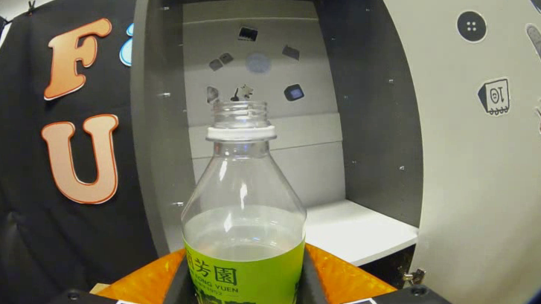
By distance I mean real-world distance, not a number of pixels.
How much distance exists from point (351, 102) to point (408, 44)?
9.14 inches

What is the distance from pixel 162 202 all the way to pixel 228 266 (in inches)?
6.40

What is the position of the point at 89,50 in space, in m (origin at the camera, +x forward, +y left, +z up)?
(0.550, 0.595, 0.380)

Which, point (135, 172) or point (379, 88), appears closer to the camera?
point (379, 88)

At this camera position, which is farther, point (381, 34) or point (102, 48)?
point (102, 48)

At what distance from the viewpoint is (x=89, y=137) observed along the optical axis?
55.6 cm

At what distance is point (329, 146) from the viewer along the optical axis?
56.1 centimetres

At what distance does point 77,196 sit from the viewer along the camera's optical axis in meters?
0.550

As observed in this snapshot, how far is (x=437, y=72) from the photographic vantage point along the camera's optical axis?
0.250 m

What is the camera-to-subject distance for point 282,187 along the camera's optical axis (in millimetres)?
114

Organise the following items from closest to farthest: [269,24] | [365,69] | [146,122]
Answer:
[146,122], [365,69], [269,24]

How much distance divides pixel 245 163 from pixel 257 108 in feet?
0.096

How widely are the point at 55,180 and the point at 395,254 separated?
93.9 centimetres

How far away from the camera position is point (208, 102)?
0.511m

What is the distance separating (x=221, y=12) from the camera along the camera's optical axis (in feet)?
1.644

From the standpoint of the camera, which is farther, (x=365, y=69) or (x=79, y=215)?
(x=79, y=215)

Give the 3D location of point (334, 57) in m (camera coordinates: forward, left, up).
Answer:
(0.536, -0.166, 0.263)

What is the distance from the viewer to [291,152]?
542mm

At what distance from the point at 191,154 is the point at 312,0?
1.917ft

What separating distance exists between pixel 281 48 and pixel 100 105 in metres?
0.557

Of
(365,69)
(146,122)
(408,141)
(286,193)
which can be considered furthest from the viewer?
(365,69)

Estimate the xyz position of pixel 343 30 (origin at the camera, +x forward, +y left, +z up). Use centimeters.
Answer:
(46.1, -17.6, 31.1)

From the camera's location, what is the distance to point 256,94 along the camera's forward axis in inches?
20.90
